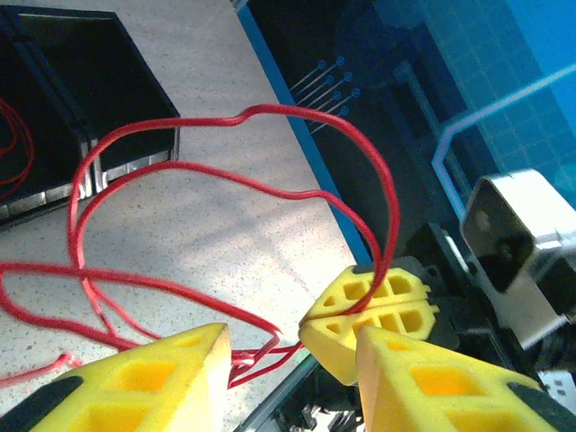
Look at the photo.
Estimate the true distance between the point at [248, 50] and the point at [71, 129]. Report lengths in centimetres. Return JSON.
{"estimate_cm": 50.0}
Who is nearer to the camera, the point at [474, 379] or the point at [248, 50]? Return JSON.
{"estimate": "point at [474, 379]"}
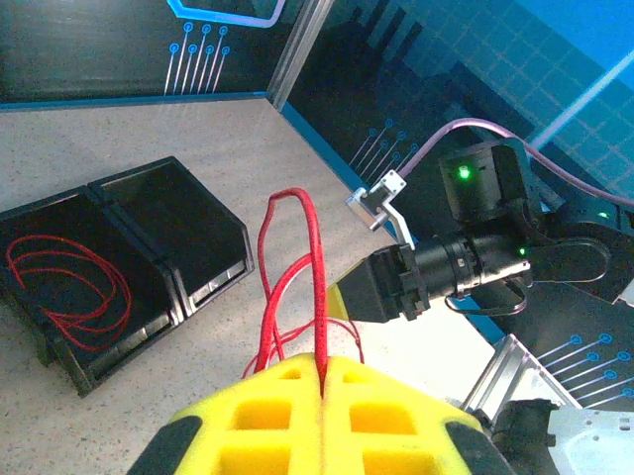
Estimate the true distance between the point at [318, 110] and the point at [566, 434]. Report lengths in centimetres. Return JSON.
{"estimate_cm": 73.6}
Who is nearer to the camera, the point at [204, 201] or the point at [256, 235]? Return JSON.
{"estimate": "point at [204, 201]"}
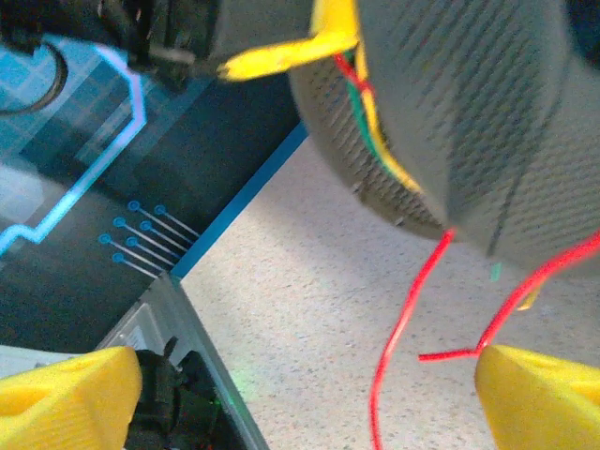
Estimate the true distance between the point at [399, 58] and the point at [95, 279]. Report lengths in centimetres. Return JSON.
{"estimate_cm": 67.1}
Who is nearer to the camera, the point at [76, 187] or the point at [448, 176]? Return JSON.
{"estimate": "point at [448, 176]"}
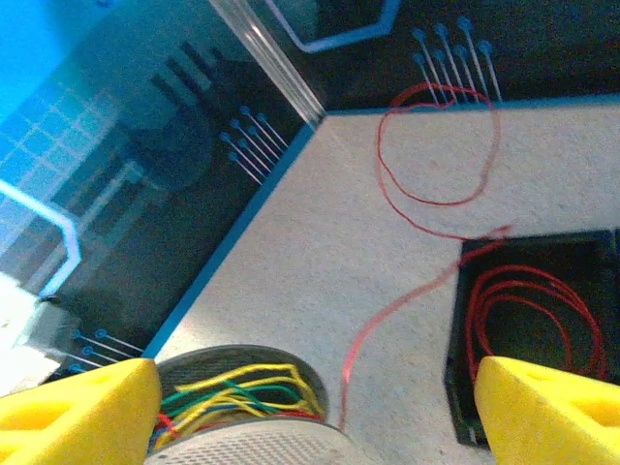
Estimate the true distance between the point at [489, 251] and the point at [188, 423]. Report lengths in centimetres. Return JSON.
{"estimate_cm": 29.7}
Who is nearer to the camera, the point at [238, 274] or the point at [489, 251]? Return JSON.
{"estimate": "point at [489, 251]"}
